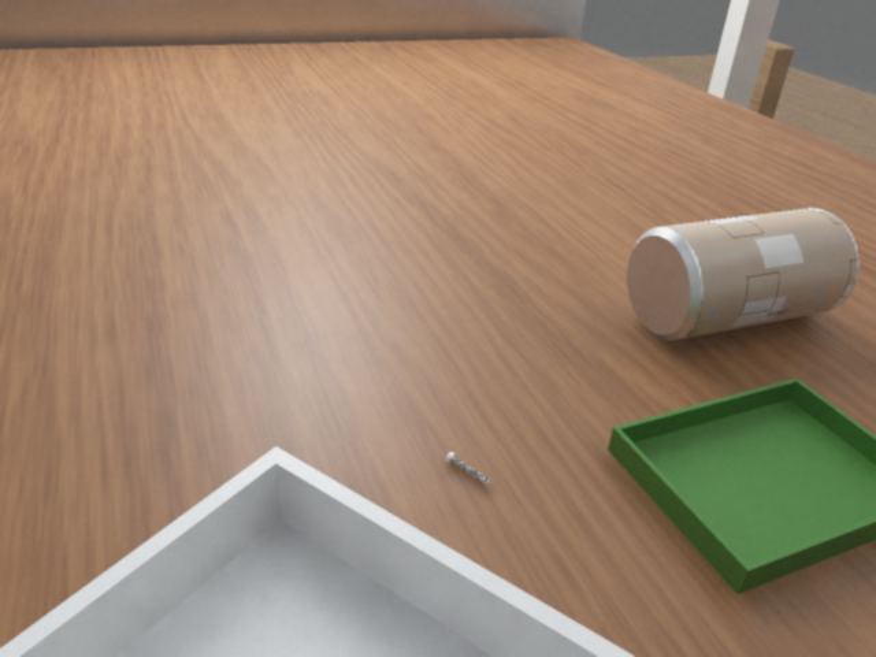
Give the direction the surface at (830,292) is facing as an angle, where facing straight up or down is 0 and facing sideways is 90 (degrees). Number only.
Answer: 87
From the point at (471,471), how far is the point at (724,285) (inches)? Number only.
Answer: 7
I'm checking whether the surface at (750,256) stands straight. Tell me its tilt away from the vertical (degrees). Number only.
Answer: 47
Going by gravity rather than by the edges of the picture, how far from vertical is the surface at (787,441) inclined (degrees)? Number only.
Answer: 90
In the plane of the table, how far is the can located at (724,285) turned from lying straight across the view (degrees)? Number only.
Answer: 21
